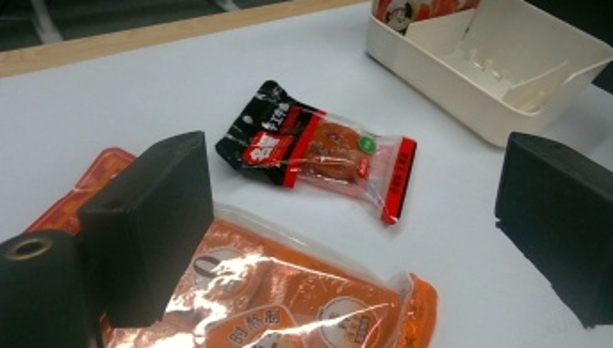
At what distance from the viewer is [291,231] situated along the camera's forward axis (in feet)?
0.906

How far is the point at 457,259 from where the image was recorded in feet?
0.927

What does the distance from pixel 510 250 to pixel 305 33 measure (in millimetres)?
347

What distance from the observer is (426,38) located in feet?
1.475

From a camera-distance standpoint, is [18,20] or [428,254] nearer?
[428,254]

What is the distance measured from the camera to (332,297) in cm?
23.1

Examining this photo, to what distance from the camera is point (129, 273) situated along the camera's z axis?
7.1 cm

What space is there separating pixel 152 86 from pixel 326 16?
0.882 feet

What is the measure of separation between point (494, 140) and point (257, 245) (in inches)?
10.21

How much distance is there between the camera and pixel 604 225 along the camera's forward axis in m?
0.069

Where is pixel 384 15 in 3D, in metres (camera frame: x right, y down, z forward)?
(0.086, -0.175, 0.422)

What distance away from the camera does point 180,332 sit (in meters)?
0.207

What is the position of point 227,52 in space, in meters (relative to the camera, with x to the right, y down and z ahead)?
(-0.086, -0.134, 0.433)

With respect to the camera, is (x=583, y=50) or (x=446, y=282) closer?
(x=446, y=282)

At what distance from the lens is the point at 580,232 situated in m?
0.075

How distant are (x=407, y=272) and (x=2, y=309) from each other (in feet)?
0.800

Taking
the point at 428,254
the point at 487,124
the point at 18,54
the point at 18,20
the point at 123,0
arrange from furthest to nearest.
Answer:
1. the point at 123,0
2. the point at 18,20
3. the point at 18,54
4. the point at 487,124
5. the point at 428,254

